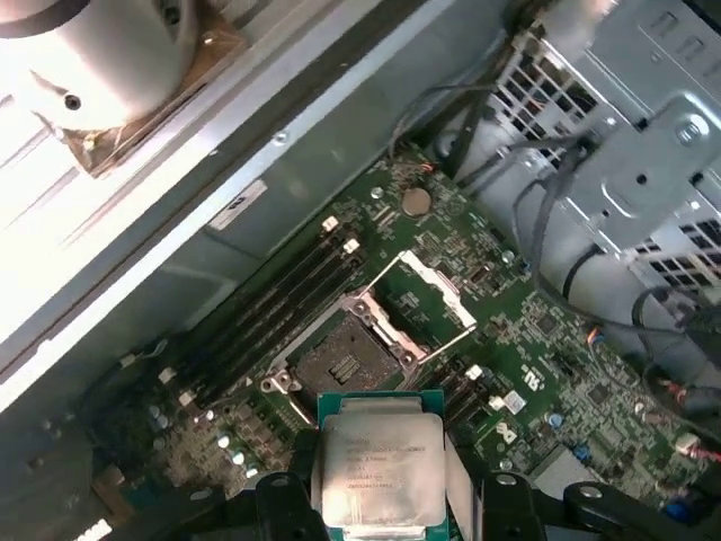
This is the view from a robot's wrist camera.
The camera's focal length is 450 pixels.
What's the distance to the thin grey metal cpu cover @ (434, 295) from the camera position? Approximately 30.8 cm.
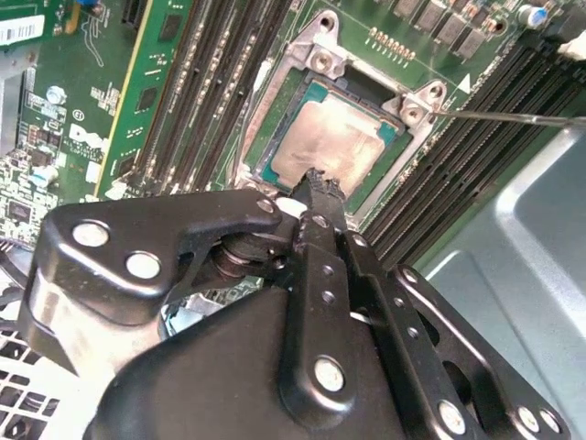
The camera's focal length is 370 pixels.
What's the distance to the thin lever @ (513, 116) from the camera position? Approximately 11.9 cm.
